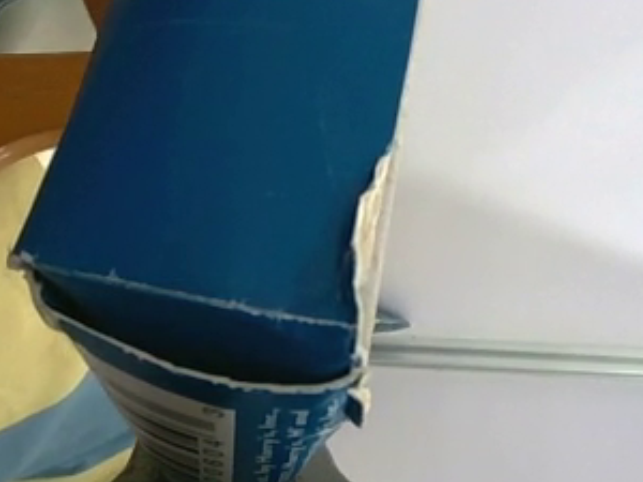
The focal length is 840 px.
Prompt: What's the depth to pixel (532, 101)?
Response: 22.4 in

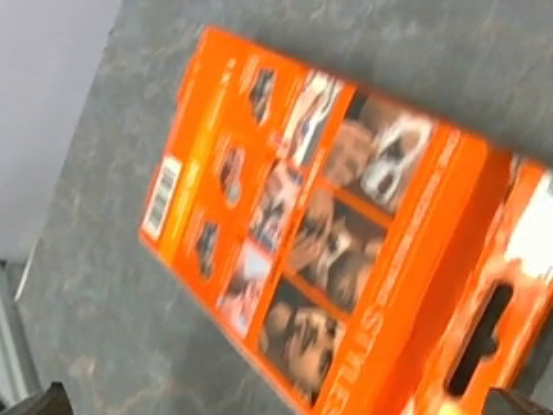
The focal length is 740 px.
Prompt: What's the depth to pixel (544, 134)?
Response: 8.1 in

